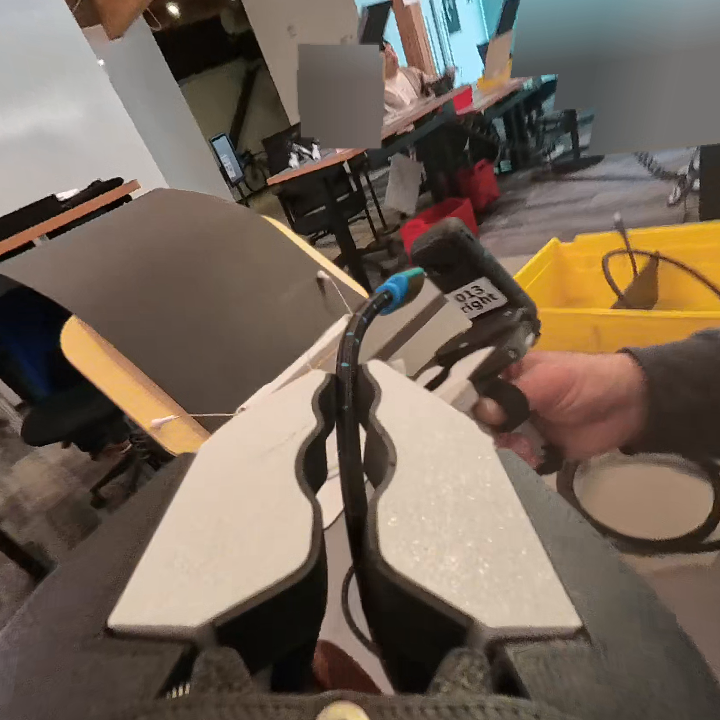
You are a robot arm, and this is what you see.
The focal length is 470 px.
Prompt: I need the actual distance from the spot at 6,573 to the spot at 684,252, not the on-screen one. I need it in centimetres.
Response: 260.8 cm.

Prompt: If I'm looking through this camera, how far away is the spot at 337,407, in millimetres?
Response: 127 mm.

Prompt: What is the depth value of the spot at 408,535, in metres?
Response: 0.073 m.

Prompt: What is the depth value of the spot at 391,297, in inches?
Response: 6.6 in.

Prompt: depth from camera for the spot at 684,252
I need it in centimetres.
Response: 65.2 cm.

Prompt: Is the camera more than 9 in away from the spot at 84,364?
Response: Yes.

